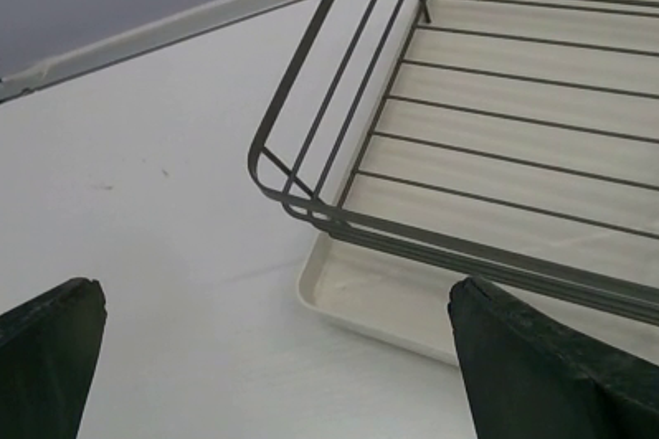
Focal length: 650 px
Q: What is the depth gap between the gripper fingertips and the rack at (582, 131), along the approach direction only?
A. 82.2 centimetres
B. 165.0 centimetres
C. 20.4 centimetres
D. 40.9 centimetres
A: C. 20.4 centimetres
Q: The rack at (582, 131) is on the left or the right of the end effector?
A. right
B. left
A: A. right
